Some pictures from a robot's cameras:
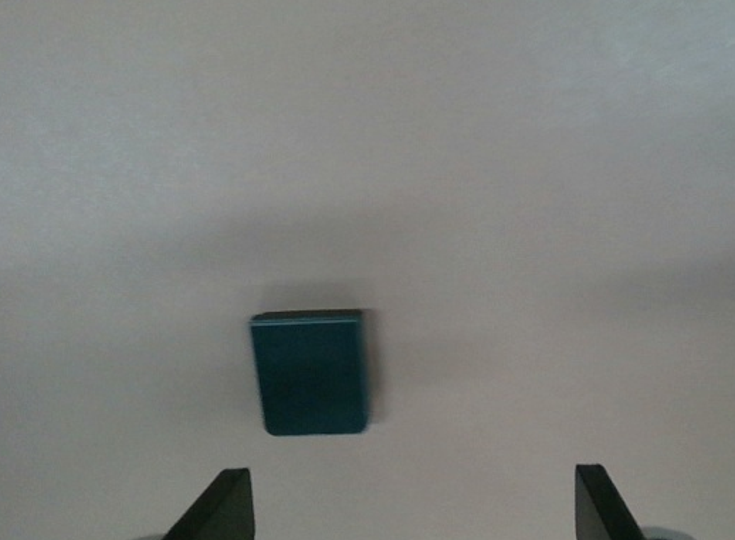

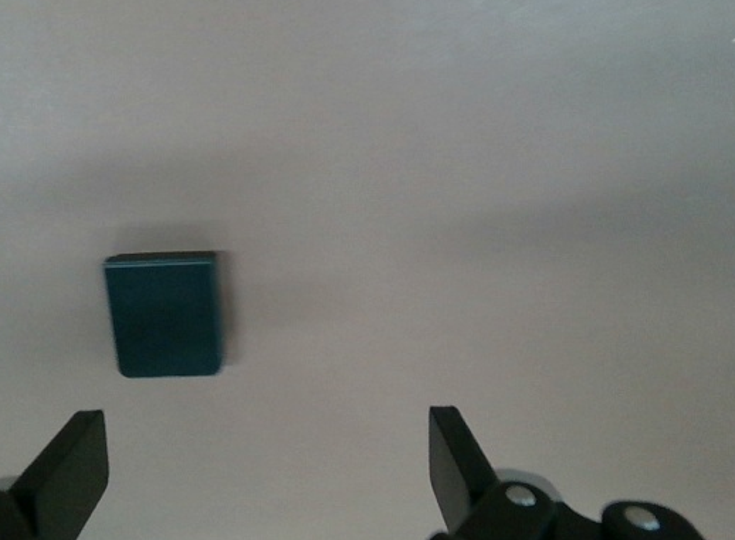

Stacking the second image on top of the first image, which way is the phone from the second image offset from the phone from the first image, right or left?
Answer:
left
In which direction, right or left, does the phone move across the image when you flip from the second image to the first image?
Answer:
right
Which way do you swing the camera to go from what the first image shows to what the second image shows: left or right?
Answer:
right
